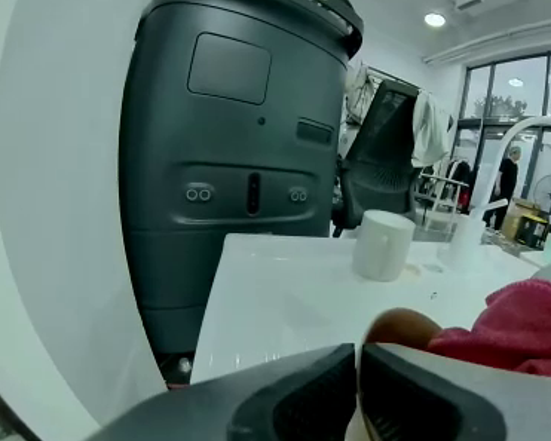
> How long would a straight line from the counter near x=291, y=290 to the curved faucet near x=538, y=122 be, in inches?
The distance separating the counter near x=291, y=290 and the curved faucet near x=538, y=122 is roughly 21.8 inches.
> Which of the counter near x=291, y=290 and pixel x=294, y=221 is the camera farther from?
Measured from the camera, the farther of the counter near x=291, y=290 and pixel x=294, y=221 is pixel x=294, y=221.
> Straight-line distance, pixel x=397, y=181 to the cloth near x=529, y=321, in inches?
Pixel x=397, y=181 and the cloth near x=529, y=321 are 42.2 inches apart.
> Report the depth value at the cloth near x=529, y=321. Answer in inches.
The cloth near x=529, y=321 has a depth from the camera of 2.2 inches.
> Guess how far the curved faucet near x=538, y=122 is from the lens. Answer in inches.
The photo places the curved faucet near x=538, y=122 at a depth of 8.7 inches.
> Guess how far pixel x=422, y=290 is from the lens. Answer in inches.
From the lens, pixel x=422, y=290 is about 11.4 inches away.
